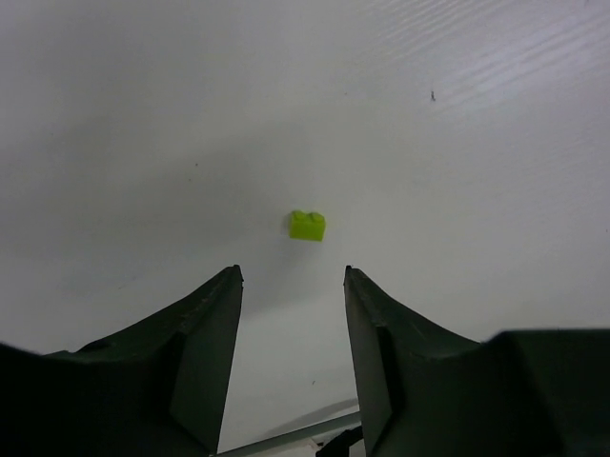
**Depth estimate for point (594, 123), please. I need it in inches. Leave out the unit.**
6.2

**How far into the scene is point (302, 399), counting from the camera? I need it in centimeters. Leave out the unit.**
26.3

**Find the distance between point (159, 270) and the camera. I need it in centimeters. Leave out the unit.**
18.5

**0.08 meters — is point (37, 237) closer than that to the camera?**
no

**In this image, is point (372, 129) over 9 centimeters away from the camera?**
yes

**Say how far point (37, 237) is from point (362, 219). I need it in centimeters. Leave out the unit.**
15.0

